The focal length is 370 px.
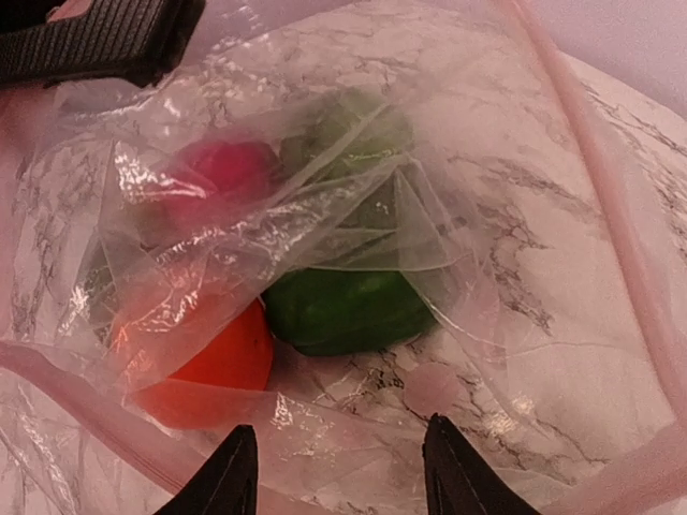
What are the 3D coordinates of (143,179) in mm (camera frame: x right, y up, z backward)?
(-179, 70, -310)

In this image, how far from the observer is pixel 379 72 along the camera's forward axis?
354mm

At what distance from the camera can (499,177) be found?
0.783 feet

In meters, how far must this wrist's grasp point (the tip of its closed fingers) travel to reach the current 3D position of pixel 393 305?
0.08

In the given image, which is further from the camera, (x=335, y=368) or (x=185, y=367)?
(x=335, y=368)

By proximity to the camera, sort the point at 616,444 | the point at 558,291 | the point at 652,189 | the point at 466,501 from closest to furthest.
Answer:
the point at 466,501, the point at 616,444, the point at 558,291, the point at 652,189

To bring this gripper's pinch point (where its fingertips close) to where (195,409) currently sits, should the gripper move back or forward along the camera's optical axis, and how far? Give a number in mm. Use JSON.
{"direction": "forward", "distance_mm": 49}

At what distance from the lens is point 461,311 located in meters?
0.19

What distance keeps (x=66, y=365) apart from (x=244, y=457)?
8.27 inches

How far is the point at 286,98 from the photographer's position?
0.35 meters

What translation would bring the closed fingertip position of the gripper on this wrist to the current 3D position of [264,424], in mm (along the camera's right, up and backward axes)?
(-36, -32, -73)

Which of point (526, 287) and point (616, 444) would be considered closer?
point (616, 444)

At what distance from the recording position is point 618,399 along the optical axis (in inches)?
5.45

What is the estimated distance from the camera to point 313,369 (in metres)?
0.18

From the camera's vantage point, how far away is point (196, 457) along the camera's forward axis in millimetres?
160

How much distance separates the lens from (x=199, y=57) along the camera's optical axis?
0.51 meters

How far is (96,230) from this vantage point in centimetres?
28.6

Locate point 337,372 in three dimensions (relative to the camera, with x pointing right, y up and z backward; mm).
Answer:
(1, -59, -180)

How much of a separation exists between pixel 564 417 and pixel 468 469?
11.5cm

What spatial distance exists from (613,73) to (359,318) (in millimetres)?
427

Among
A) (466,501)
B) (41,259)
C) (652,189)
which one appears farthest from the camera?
(41,259)

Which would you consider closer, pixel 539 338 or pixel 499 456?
pixel 499 456

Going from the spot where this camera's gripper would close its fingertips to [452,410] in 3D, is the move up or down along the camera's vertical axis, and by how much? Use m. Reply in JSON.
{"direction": "down", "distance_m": 0.021}

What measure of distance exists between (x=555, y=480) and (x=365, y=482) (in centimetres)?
8.9

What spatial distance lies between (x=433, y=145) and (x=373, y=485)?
23.3cm

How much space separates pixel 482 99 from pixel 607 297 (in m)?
0.21

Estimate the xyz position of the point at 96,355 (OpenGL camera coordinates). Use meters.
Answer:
(-0.159, -0.067, -0.205)
